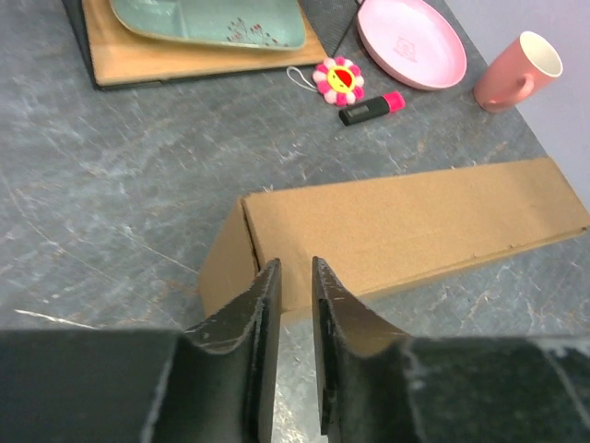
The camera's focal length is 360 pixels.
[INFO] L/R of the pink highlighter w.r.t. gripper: right
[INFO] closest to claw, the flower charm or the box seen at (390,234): the box
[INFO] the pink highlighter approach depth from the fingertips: 36.2 centimeters
